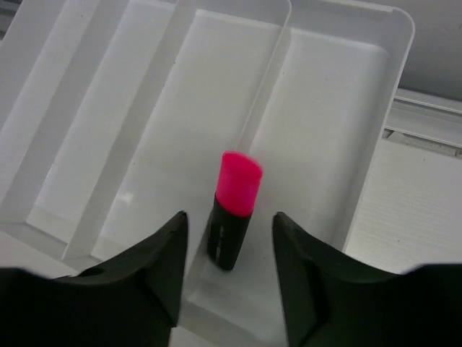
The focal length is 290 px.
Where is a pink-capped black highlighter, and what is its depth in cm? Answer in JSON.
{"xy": [241, 173], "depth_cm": 17.2}
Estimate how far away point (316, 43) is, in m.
0.25
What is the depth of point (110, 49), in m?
0.29
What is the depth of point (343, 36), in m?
0.24
